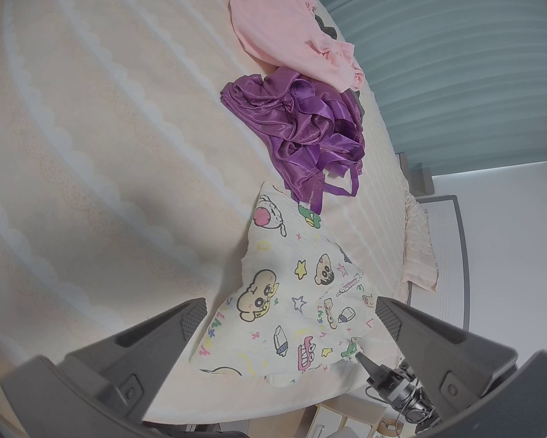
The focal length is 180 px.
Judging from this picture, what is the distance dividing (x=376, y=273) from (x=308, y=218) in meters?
0.433

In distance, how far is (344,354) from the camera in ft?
0.811

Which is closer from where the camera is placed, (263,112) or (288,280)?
(288,280)

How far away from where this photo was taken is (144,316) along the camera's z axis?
12.0 cm

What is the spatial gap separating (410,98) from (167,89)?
5.232 feet

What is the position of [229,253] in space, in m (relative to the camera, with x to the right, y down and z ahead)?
(-0.045, 0.035, 0.182)

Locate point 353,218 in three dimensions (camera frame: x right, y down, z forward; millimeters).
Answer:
(186, 0, 401)

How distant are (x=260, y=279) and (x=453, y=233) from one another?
165.7 cm

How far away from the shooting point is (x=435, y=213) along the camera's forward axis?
119.9 centimetres

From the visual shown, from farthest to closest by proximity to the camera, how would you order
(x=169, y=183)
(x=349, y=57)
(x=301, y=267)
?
(x=349, y=57) > (x=301, y=267) > (x=169, y=183)

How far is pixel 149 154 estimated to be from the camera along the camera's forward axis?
0.439 ft

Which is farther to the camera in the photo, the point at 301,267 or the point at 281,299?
the point at 301,267

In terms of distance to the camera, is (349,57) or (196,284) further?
(349,57)

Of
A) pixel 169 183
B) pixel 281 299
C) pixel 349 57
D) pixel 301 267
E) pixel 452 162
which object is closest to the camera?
pixel 169 183

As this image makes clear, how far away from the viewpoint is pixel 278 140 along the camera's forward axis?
218mm

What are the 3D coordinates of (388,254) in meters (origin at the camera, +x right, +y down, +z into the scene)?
(0.461, 0.149, 0.639)

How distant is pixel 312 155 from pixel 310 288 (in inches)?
7.58

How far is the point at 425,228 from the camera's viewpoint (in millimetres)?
1127

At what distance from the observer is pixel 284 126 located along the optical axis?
211 mm

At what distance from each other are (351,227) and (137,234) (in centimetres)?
38.9

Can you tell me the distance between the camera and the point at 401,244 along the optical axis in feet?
2.935

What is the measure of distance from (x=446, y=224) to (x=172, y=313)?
176.6cm

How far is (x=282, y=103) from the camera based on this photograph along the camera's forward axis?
22.2 centimetres
